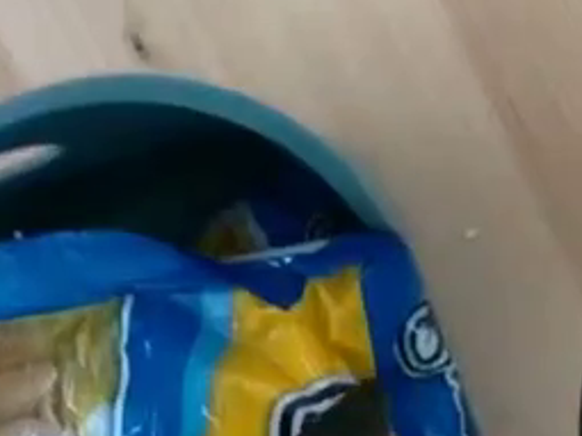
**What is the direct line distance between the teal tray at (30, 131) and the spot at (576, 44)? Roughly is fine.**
Approx. 10 centimeters

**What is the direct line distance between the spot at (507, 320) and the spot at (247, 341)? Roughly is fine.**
Approx. 7 centimeters

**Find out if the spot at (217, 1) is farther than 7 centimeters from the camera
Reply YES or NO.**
YES

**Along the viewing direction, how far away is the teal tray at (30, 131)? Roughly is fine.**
Approx. 11 centimeters

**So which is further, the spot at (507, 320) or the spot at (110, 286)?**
The spot at (507, 320)

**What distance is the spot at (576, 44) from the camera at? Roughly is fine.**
Approx. 15 centimeters

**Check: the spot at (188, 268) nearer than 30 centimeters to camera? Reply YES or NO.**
YES

